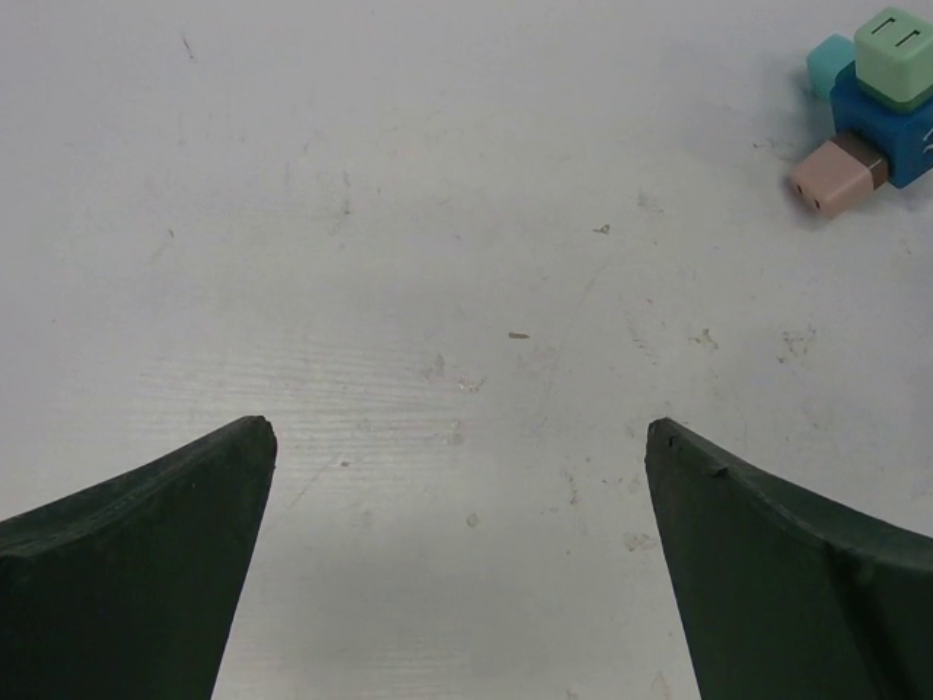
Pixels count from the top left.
Q1. Mirror this picture across its horizontal midline: is the light-blue plug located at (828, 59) now right or left of centre?
A. right
B. left
A1. A.

Q2. If the blue cube socket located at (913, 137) were pushed a little toward the left edge of the frame, would it get farther from the centre?
A. no
B. yes
A2. A.

